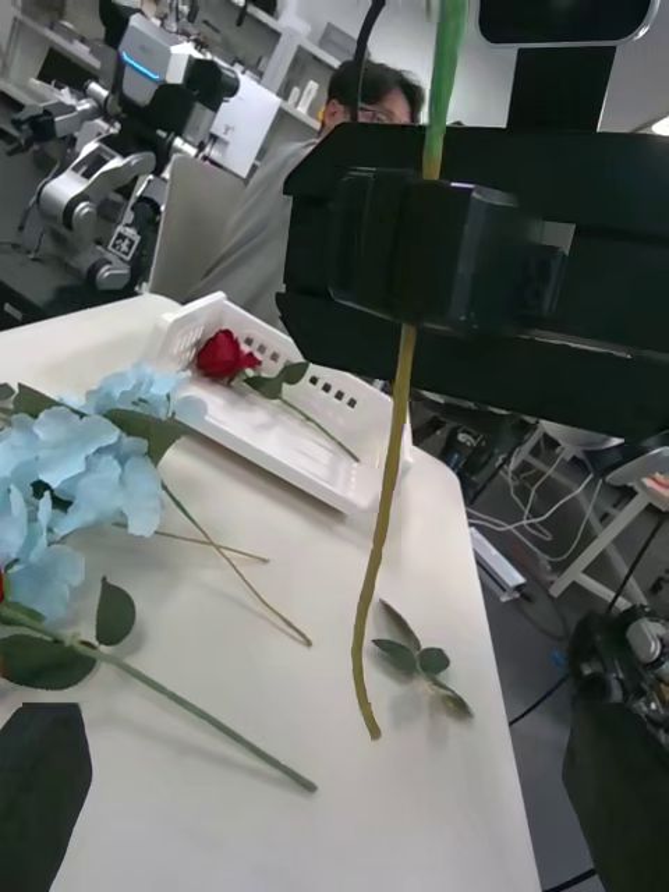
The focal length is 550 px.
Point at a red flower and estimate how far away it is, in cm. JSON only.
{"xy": [223, 354], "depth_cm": 83.3}
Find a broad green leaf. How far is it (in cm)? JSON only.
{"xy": [117, 615], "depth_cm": 38.7}
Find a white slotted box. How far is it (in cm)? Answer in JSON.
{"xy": [275, 438], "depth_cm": 81.6}
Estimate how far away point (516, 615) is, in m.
2.412
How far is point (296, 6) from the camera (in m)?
4.800
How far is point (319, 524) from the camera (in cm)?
69.7
